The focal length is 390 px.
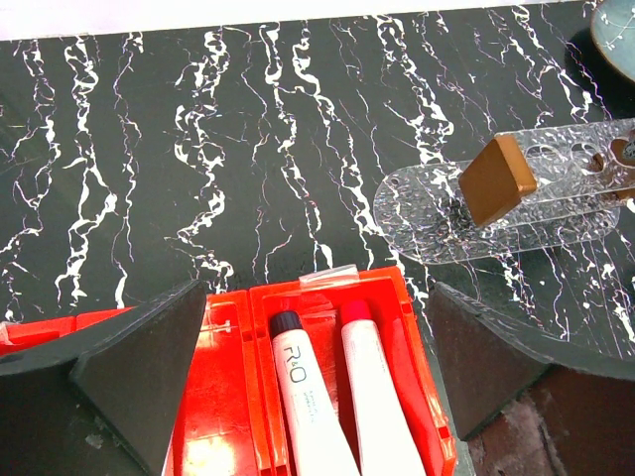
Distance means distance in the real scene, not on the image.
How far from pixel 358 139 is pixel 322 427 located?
309 mm

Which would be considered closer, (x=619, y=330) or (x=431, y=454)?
(x=431, y=454)

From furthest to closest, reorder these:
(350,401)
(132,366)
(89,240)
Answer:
(89,240) > (350,401) > (132,366)

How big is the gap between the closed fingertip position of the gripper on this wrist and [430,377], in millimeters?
178

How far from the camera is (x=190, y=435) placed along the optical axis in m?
0.313

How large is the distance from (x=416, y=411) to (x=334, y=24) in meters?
0.486

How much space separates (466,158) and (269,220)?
245 mm

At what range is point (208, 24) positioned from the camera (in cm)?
49.8

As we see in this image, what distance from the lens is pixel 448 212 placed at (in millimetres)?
423

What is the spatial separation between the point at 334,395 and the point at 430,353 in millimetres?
99

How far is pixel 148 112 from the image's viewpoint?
1.434ft

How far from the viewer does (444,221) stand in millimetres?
418

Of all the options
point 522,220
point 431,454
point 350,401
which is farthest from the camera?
point 522,220

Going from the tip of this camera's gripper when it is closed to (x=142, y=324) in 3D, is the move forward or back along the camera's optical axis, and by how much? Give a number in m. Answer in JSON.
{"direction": "back", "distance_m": 0.051}

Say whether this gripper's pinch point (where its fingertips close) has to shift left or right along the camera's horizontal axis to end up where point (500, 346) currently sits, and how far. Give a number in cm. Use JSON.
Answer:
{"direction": "right", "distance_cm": 4.4}

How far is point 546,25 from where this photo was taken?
56.6cm

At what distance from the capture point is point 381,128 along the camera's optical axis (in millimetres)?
460

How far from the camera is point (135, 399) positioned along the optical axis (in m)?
0.095

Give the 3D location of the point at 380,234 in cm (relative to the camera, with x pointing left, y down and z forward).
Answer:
(-6.4, -0.7, 40.5)

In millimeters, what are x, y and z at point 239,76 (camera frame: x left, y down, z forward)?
(97, -201, 470)

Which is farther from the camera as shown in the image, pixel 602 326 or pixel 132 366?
pixel 602 326

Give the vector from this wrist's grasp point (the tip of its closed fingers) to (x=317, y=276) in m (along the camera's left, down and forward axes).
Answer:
(-0.001, 0.007, 0.142)

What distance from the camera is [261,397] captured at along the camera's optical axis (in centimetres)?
26.1

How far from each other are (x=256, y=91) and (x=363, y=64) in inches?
5.74

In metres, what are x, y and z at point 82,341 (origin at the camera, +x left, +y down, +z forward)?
(0.053, 0.022, 0.086)

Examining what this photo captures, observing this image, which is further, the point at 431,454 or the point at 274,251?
the point at 274,251

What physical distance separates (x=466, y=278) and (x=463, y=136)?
182 millimetres
